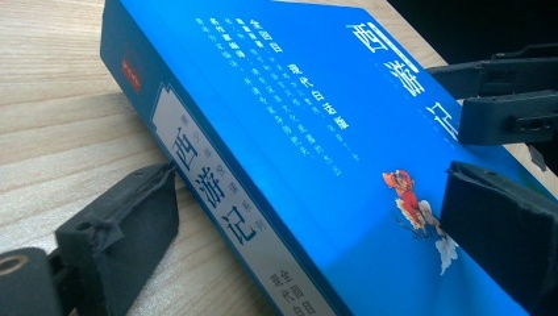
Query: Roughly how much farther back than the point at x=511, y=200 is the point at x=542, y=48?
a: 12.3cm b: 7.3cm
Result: a
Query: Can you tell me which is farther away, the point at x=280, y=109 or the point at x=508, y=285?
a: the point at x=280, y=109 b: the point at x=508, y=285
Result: a
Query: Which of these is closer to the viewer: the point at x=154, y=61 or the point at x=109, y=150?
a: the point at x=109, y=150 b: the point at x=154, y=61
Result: b
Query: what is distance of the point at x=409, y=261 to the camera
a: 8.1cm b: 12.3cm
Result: a
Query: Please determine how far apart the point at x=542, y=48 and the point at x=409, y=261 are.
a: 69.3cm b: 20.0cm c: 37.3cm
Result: b
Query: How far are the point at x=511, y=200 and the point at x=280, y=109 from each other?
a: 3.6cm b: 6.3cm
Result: b
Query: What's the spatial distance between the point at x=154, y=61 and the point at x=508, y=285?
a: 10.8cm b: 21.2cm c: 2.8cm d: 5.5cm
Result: a
